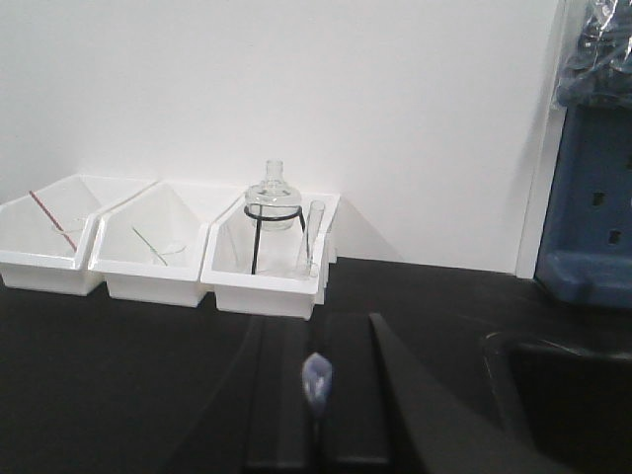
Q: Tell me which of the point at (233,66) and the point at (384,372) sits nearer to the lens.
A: point at (384,372)
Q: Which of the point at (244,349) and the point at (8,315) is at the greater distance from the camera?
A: point at (8,315)
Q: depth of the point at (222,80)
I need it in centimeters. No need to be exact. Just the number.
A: 76
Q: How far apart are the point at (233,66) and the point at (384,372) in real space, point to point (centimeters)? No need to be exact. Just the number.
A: 72
